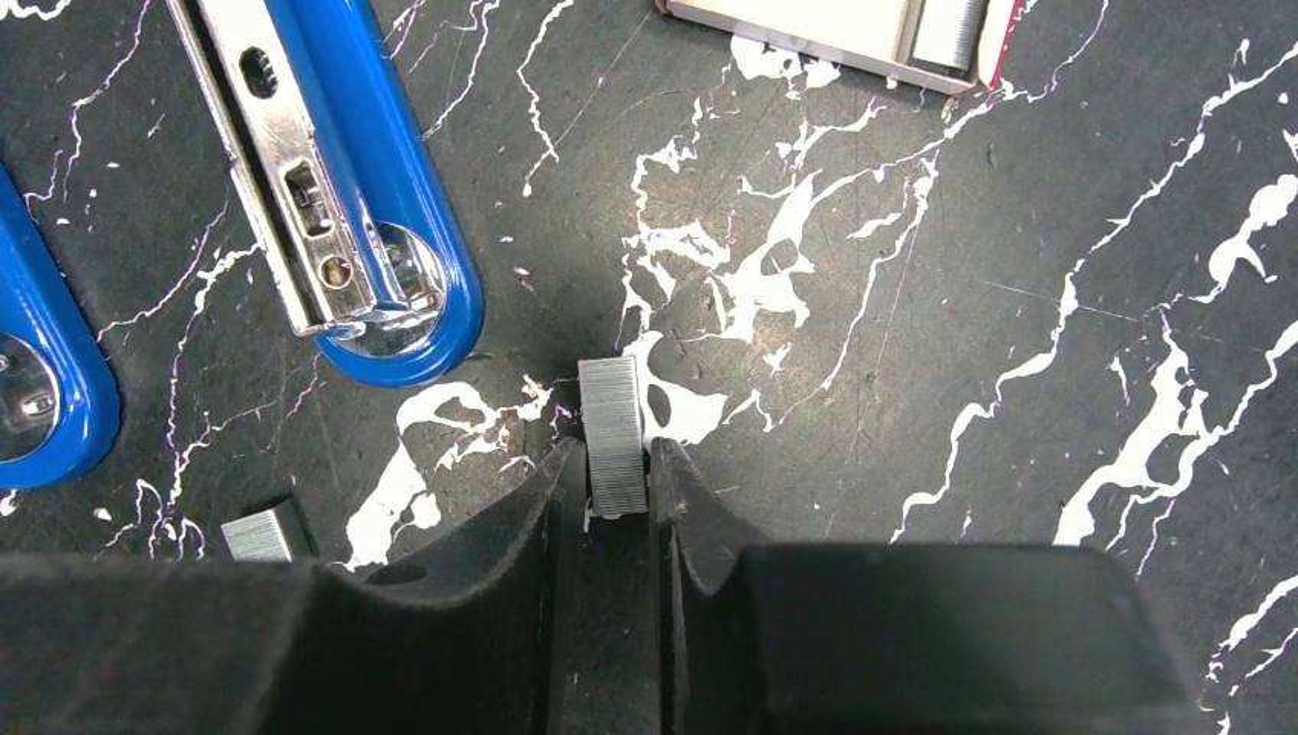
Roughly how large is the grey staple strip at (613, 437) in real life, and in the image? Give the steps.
Real size ≈ 3.5 cm
Edge pixels: (606, 358), (621, 513)
Size in the image = sqrt((621 - 606)^2 + (513 - 358)^2) = 156 px
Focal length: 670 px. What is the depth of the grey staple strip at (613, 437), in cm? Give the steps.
Depth = focal length * real size / size in the image = 670 * 3.5 / 156 = 15.0 cm
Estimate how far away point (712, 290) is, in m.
0.150
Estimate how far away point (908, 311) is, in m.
0.152
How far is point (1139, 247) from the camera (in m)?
0.153
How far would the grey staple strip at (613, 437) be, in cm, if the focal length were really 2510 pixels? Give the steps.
Depth = focal length * real size / size in the image = 2510 * 3.5 / 156 = 56.3 cm
